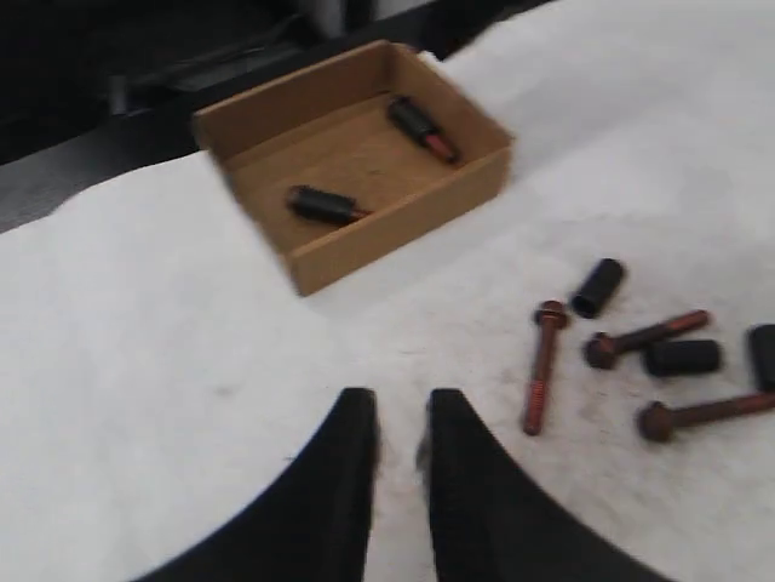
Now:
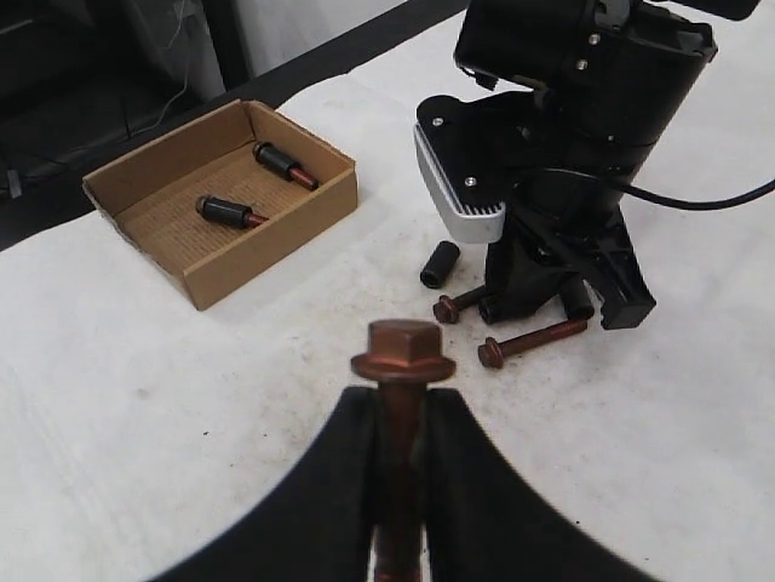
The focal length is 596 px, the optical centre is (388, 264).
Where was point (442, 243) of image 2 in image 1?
[605, 261]
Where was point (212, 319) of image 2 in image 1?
[315, 311]
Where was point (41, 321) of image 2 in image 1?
[130, 275]
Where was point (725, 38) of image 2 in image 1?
out of view
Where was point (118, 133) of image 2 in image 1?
[233, 49]
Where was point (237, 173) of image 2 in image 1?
[364, 129]
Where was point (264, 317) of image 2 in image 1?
[375, 316]
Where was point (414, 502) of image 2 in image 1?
moved
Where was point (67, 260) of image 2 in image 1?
[165, 205]
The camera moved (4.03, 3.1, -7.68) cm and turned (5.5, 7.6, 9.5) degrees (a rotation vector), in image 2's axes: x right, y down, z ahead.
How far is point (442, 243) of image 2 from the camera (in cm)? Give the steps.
Match in image 1: (605, 261)
Lens distortion: small
With the camera's turn undone = (605, 261) rotated by (-5.5, -7.6, -9.5) degrees = (521, 289)
Shift in x = 521 - 442 = 79 px
Pixels from centre = 521 - 388 = 133 px
Depth = (focal length · move right - pixels from centre · move ahead) / shift = (596 · 4.03 - 133 · (-7.68)) / 79 = (2401.88 - (-1021.44)) / 79 = 3423.32 / 79 = 43.3 cm
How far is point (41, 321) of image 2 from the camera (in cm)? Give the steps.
Match in image 1: (130, 275)
Lens distortion: small
With the camera's turn undone = (130, 275) rotated by (-5.5, -7.6, -9.5) degrees = (38, 388)
Shift in y = 388 - 321 = 67 px
Pixels from centre = 388 - 264 = 124 px
Depth = (focal length · move down - pixels from centre · move ahead) / shift = (596 · 3.1 - 124 · (-7.68)) / 67 = (1847.6 - (-952.32)) / 67 = 2799.92 / 67 = 41.8 cm
